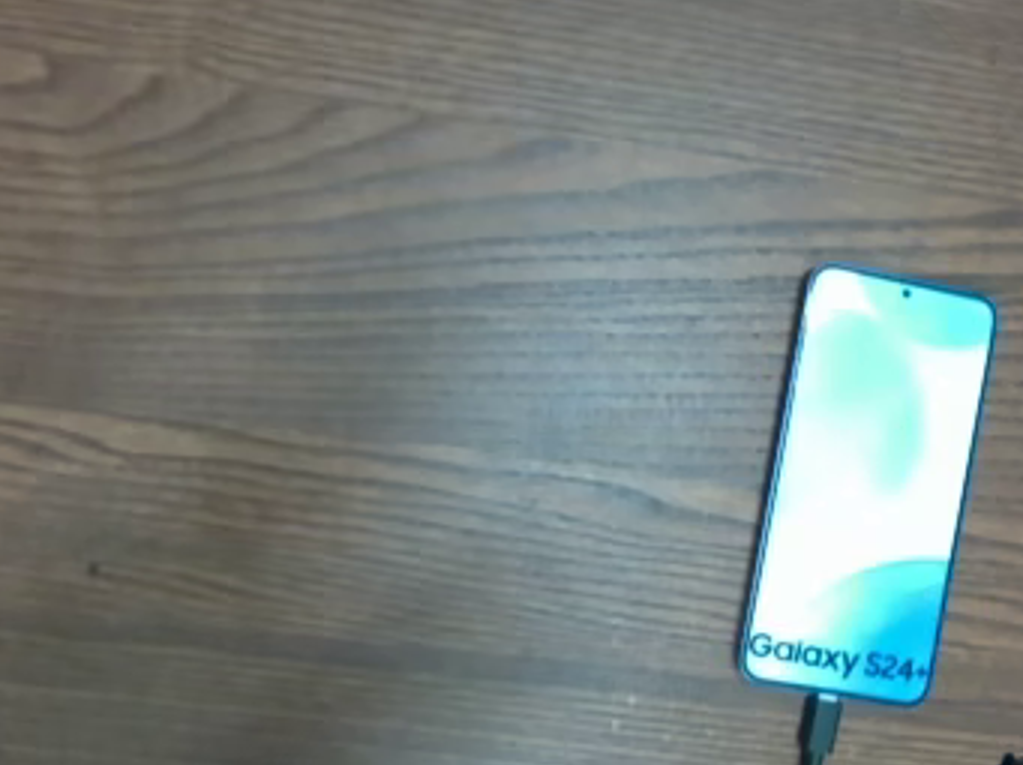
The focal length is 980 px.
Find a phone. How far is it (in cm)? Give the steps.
Position in the image: (892, 334)
Edges: (831, 691), (905, 281)
Span in pixels = √((905 − 831)² + (691 − 281)²) = 417 px
Actual span ≈ 15.6 cm
Depth = focal length × actual span / span in pixels = 980 × 15.6 / 417 = 36.7 cm
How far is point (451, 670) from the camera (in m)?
0.36
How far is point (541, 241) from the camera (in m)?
0.36
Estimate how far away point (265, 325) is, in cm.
34.8
